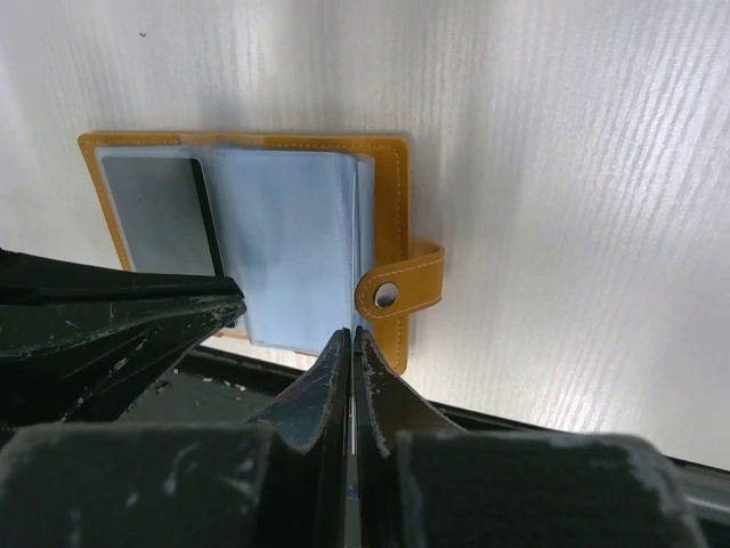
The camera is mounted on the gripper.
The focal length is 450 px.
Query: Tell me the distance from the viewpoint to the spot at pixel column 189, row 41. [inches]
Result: 6.8in
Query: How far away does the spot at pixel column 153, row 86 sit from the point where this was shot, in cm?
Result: 18.8cm
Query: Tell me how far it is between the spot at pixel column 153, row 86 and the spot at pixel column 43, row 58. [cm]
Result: 5.8cm
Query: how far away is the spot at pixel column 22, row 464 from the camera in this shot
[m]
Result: 0.032m
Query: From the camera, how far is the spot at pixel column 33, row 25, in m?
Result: 0.193m
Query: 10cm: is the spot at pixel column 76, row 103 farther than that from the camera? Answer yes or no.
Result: Yes
